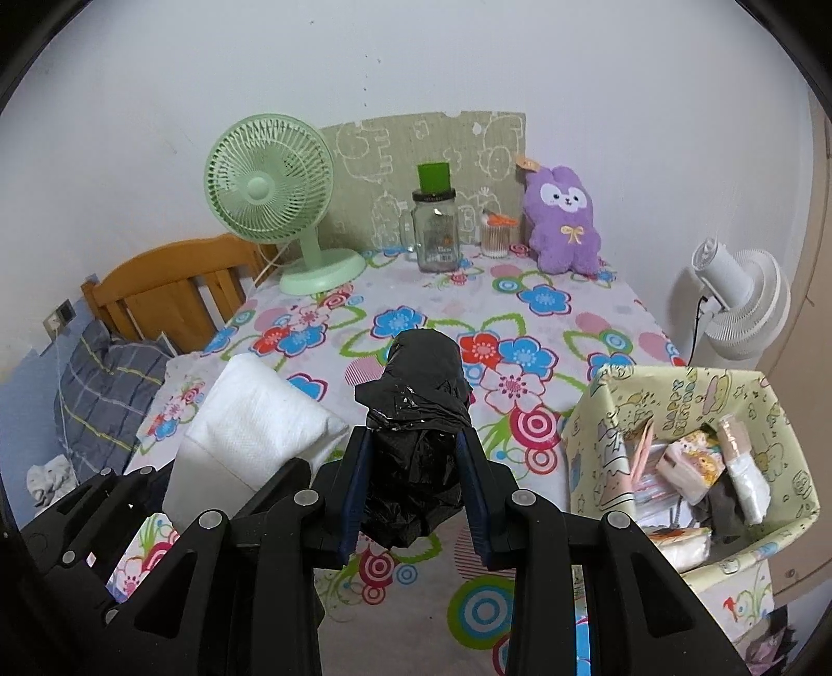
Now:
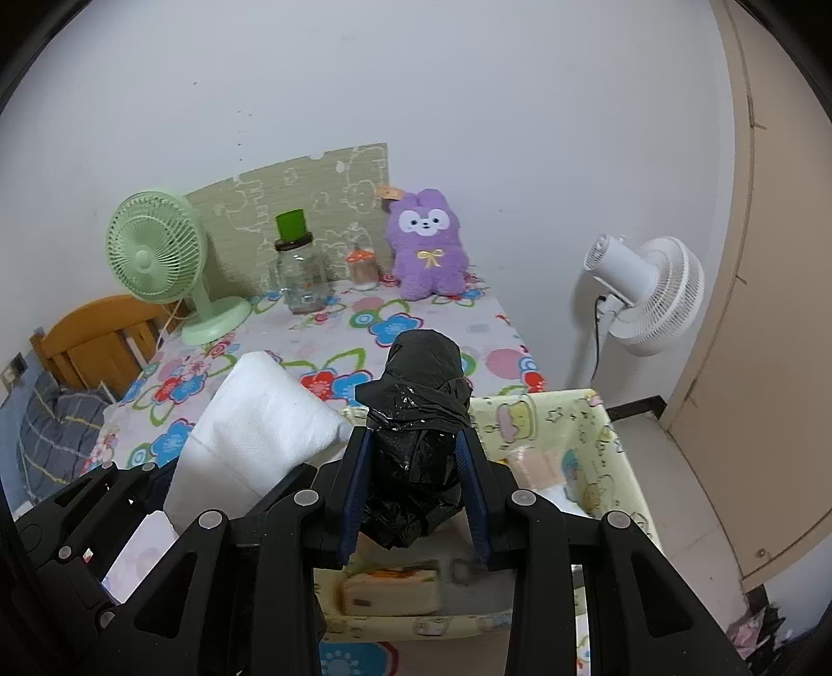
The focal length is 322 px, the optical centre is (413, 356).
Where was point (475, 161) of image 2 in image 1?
[605, 148]
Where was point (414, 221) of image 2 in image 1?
[556, 195]
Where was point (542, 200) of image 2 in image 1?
[658, 196]
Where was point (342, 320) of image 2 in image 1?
[484, 284]
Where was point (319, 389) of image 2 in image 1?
[483, 351]
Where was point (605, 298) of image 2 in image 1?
[706, 299]
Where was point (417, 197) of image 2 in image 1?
[552, 172]
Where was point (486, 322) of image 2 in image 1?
[628, 305]
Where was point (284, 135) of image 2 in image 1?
[418, 87]
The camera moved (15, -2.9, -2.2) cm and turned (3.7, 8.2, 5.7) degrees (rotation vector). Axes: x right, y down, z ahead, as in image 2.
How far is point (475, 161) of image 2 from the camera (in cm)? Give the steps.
Same point in image 1: (605, 148)
Lens distortion: too large to triangulate
Estimated depth ~ 55.3 cm
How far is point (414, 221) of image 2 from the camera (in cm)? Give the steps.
Same point in image 1: (556, 195)
Lens distortion: too large to triangulate
Estimated depth ~ 54.0 cm
